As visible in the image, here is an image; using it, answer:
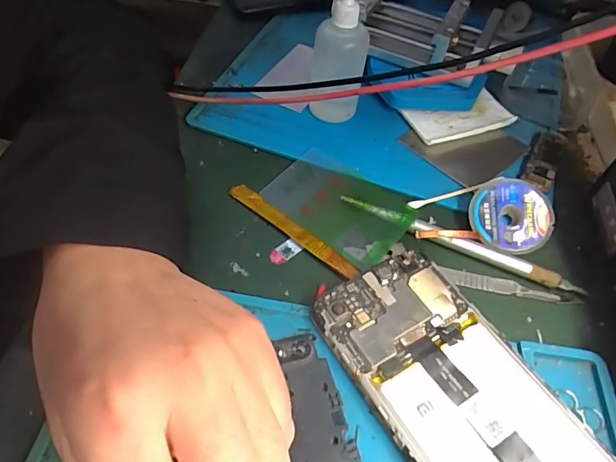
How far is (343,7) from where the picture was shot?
10.79 inches

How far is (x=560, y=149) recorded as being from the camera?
31.3cm

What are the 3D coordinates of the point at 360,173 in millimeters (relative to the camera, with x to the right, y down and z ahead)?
(35, -38, 294)

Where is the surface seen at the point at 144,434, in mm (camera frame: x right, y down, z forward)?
(-46, 57, 123)

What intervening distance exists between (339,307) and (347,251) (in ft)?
0.142

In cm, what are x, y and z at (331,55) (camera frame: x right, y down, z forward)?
(1.5, -11.1, 28.1)

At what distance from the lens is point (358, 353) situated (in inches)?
8.22

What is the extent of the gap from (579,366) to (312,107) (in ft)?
0.740

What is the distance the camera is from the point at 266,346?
0.170 metres

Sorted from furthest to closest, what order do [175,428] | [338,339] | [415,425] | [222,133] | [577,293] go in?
[222,133], [577,293], [338,339], [415,425], [175,428]

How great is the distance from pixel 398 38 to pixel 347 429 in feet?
0.890

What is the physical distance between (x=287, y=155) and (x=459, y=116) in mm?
130

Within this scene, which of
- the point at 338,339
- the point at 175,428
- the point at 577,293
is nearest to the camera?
the point at 175,428

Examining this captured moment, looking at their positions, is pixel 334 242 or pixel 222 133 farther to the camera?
pixel 222 133

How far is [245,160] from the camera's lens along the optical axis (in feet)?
0.981

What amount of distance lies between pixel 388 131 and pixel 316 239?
0.366 ft

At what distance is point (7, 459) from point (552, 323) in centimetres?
26.2

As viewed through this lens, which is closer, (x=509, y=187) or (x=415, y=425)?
(x=415, y=425)

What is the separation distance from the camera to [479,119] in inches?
12.77

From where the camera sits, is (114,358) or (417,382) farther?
(417,382)

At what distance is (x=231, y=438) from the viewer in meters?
0.130

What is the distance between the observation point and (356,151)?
30.6 centimetres

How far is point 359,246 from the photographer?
10.08 inches
